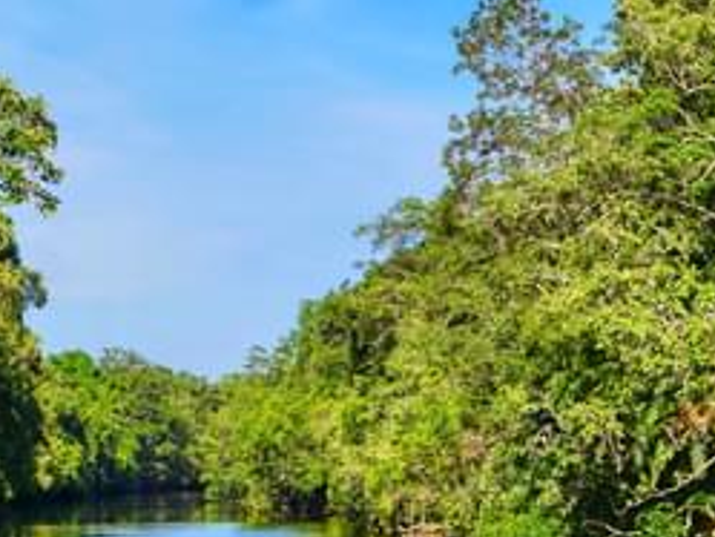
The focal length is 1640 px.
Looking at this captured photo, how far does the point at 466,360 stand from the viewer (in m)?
43.8

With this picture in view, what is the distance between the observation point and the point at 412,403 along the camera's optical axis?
168 feet

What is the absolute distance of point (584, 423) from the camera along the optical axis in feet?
108

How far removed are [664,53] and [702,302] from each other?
19.9 ft

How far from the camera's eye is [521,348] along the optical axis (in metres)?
37.7

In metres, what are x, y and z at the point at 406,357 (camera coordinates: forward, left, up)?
(57.49, -1.67, -3.11)

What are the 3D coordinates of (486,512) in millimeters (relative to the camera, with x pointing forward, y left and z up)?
(38986, -3021, -5764)

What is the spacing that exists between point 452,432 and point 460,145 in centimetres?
1462

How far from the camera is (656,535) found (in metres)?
34.1

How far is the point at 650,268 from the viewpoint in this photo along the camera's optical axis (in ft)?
107

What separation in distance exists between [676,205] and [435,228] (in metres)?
41.9

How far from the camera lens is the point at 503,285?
136 feet

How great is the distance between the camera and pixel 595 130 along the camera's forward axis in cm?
3500

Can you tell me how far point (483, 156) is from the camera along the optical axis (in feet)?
201

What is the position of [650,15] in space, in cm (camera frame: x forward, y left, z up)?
(3555, -611, 530)
